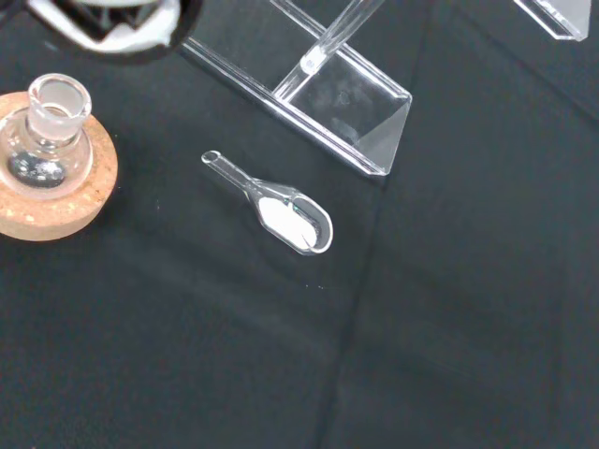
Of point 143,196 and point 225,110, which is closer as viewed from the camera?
point 143,196

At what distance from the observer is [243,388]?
35.8 centimetres

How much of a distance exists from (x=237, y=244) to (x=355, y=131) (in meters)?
0.152

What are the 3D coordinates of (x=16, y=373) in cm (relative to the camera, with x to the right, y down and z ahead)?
(-14.7, 7.7, 29.8)

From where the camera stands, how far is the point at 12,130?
0.293 meters

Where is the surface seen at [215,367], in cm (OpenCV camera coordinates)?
(-5.3, 8.8, 35.3)

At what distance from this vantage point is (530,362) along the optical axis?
1.633 ft

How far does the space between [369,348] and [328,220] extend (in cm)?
9.8

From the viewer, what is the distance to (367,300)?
1.408ft

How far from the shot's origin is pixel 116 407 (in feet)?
1.041

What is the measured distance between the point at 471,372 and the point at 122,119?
0.325 metres

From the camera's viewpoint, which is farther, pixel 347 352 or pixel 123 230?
pixel 347 352

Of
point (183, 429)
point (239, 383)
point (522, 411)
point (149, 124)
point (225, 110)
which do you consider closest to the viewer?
point (183, 429)

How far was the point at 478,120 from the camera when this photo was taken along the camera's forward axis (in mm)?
568

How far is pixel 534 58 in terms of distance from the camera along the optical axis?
0.657 meters

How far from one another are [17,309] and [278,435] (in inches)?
6.71

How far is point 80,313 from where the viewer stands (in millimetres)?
323

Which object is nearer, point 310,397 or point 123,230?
point 123,230

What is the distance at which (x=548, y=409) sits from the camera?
1.611ft

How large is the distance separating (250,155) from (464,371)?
9.43 inches

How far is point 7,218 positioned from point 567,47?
662 millimetres

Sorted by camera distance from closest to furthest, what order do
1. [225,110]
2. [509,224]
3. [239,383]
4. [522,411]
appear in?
[239,383] → [225,110] → [522,411] → [509,224]

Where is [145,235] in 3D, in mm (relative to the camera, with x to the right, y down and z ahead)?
(-97, 6, 357)
